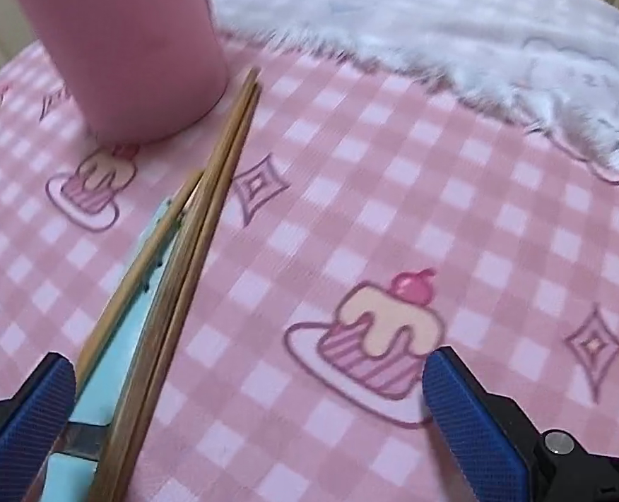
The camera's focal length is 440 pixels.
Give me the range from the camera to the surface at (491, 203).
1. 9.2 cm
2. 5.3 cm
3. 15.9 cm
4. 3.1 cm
3. 15.9 cm
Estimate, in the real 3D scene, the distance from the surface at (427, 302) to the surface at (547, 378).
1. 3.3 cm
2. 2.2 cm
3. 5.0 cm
3. 5.0 cm
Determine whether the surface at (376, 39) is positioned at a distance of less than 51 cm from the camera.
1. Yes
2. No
1. Yes
